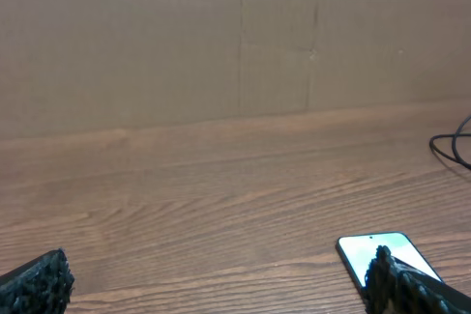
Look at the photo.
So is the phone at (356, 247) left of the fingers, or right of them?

right

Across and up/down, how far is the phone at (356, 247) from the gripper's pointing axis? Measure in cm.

right: 13.3 and down: 14.9

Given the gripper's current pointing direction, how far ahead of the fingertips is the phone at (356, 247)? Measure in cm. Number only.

17.4

